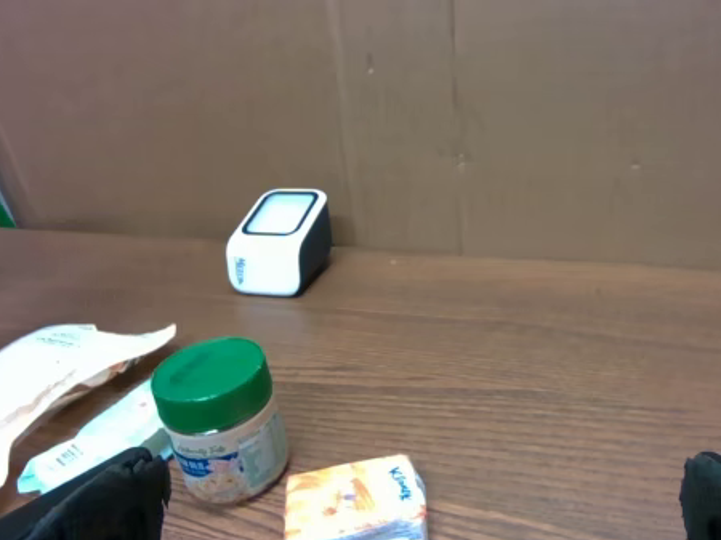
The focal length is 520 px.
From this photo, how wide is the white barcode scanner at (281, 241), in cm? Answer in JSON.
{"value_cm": 11.5}
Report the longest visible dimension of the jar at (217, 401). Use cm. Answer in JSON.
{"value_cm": 9.9}
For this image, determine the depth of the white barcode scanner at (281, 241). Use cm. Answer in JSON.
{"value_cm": 55.8}
